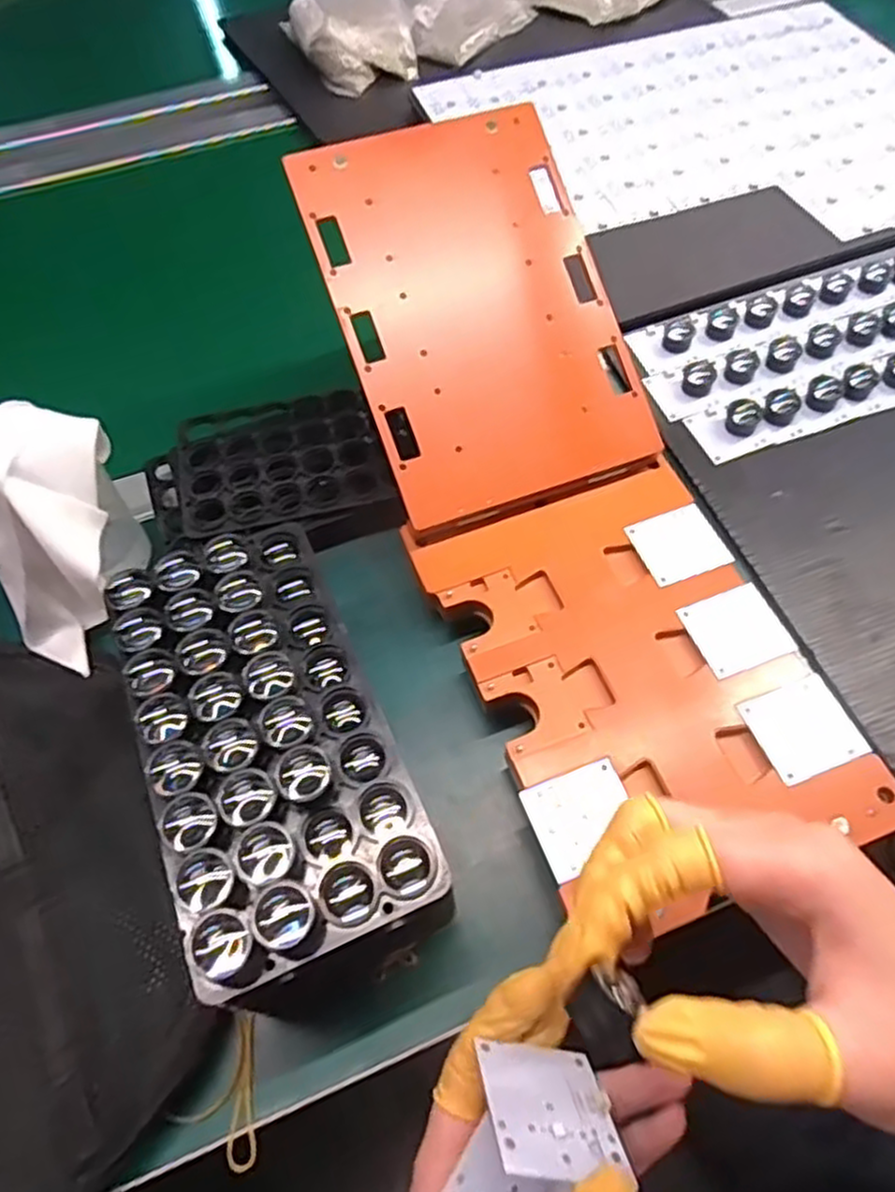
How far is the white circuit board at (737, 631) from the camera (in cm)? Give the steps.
Edge pixels: (696, 647), (777, 616)
Actual span: about 4.6 cm
Span in the image = sqrt((777 - 696)^2 + (647 - 616)^2) = 87 px
Focal length: about 740 px
Distance = focal length * actual span / span in the image = 740 * 4.6 / 87 = 39.1 cm
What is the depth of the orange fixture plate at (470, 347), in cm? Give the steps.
Edge pixels: (409, 129), (542, 500)
Actual span: about 23.5 cm
Span in the image = sqrt((542 - 409)^2 + (500 - 129)^2) = 394 px
Distance = focal length * actual span / span in the image = 740 * 23.5 / 394 = 44.1 cm
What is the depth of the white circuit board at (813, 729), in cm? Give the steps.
Edge pixels: (760, 747), (845, 711)
Actual span: about 4.6 cm
Span in the image = sqrt((845 - 760)^2 + (747 - 711)^2) = 92 px
Distance = focal length * actual span / span in the image = 740 * 4.6 / 92 = 37.0 cm
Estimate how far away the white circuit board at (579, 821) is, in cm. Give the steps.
Edge pixels: (532, 786), (573, 880)
Actual span: about 4.8 cm
Span in the image = sqrt((573 - 532)^2 + (880 - 786)^2) = 103 px
Distance = focal length * actual span / span in the image = 740 * 4.8 / 103 = 34.5 cm
